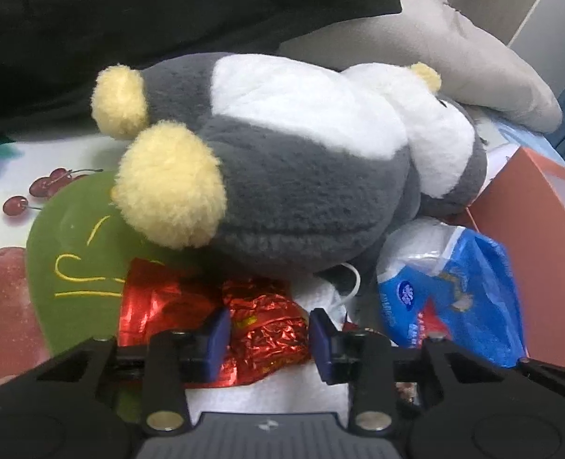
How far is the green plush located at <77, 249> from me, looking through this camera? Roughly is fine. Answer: 14 centimetres
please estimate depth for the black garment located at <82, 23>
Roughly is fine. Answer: 20 centimetres
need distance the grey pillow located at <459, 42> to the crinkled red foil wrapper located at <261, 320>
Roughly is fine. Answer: 51 centimetres
